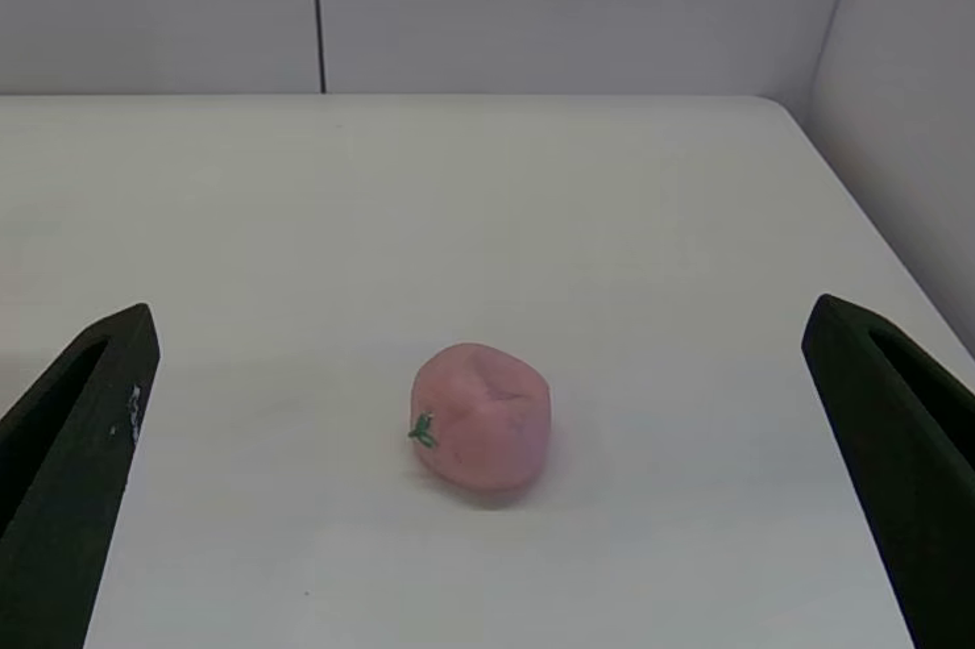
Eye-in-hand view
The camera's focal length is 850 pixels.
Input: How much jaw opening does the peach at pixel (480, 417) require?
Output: 2.0 in.
